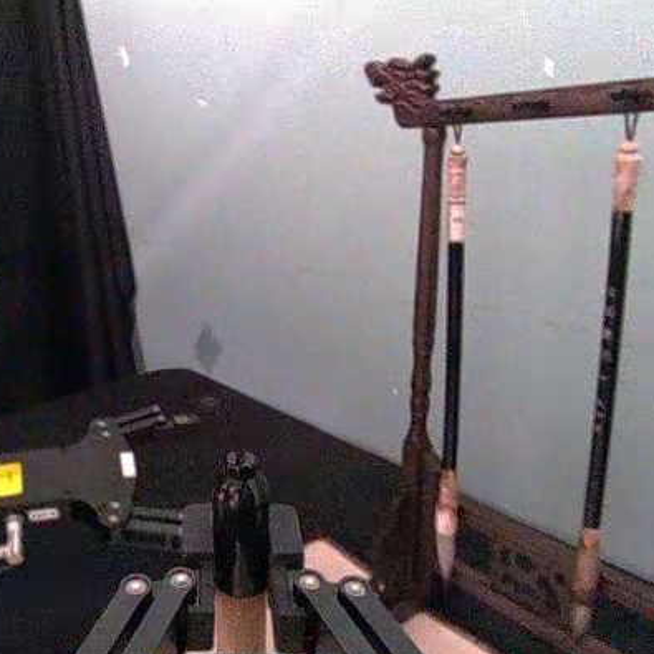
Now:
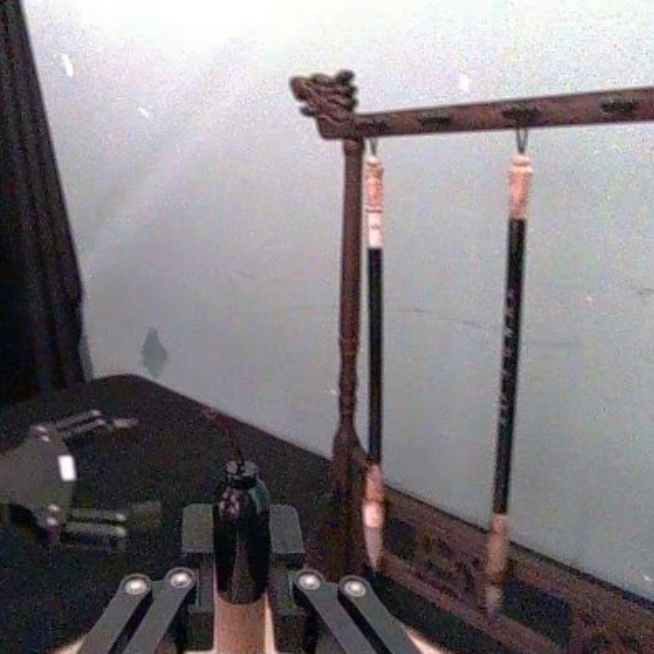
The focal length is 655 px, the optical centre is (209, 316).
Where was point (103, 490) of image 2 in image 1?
[162, 488]
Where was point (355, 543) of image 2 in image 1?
[425, 551]
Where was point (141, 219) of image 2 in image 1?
[198, 212]
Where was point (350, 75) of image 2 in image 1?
[431, 59]
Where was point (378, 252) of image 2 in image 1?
[459, 246]
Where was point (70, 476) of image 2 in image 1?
[130, 472]
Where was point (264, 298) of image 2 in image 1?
[325, 294]
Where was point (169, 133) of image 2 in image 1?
[229, 123]
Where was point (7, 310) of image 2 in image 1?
[63, 302]
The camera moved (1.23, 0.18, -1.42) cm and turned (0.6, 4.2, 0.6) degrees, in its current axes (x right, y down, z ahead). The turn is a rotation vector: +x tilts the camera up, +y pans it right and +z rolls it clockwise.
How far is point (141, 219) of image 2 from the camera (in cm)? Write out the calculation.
In image 1: (198, 212)
Lens distortion: small
With the camera's turn undone = (198, 212) rotated by (-0.6, -4.2, -0.6) degrees = (149, 219)
Shift in x = 149 − 141 = 8 px, too small to triangulate
Depth by eye ≈ 86.8 cm
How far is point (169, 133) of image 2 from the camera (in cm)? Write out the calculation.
In image 1: (229, 123)
Lens distortion: small
With the camera's turn undone = (229, 123) rotated by (-0.6, -4.2, -0.6) degrees = (179, 130)
Shift in x = 179 − 169 = 10 px
Pixels from centre = 179 − 209 = -30 px
Depth = (focal length × move right − pixels from centre × move ahead) / shift = (655 × 1.23 − (-30) × (-1.42)) / 10 = (805.65 − 42.6) / 10 = 763.05 / 10 = 76.3 cm
